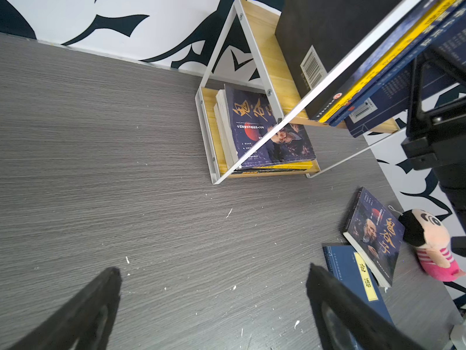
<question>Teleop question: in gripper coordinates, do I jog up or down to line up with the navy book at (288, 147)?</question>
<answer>down</answer>
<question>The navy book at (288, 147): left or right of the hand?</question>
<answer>right</answer>
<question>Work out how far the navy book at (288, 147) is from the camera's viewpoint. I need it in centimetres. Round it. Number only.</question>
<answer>40</answer>
